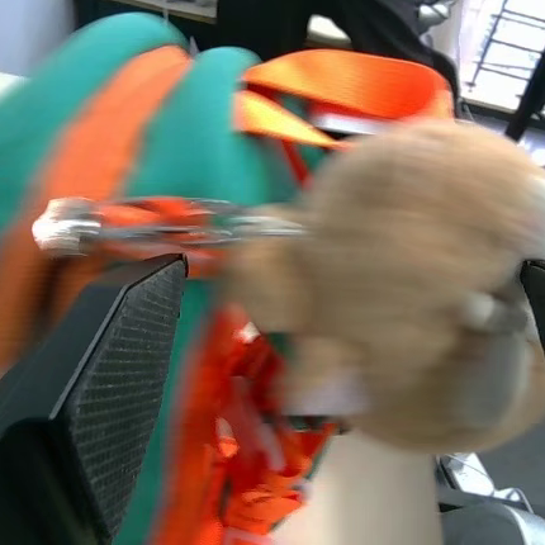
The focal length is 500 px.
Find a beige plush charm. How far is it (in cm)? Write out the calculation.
Location: (396, 297)
Endpoints: (361, 429), (457, 122)
Size in the image = sqrt((457 - 361)**2 + (429 - 122)**2) = 322 px
Real size ~ 7.0 cm
Distance from the camera = focal length * real size / size in the image = 500 * 7.0 / 322 = 10.9 cm
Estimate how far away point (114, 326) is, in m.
0.069
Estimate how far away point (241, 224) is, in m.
0.111
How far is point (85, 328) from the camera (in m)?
0.067
